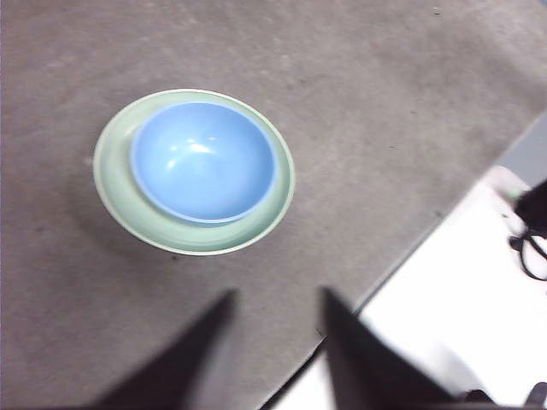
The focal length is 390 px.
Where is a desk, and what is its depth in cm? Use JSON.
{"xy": [384, 129], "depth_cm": 52.2}
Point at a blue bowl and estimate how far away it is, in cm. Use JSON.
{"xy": [202, 160], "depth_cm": 42.5}
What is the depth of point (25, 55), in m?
0.436
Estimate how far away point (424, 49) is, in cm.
62.4
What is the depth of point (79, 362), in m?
0.317
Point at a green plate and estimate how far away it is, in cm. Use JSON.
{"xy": [114, 184], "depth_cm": 38.1}
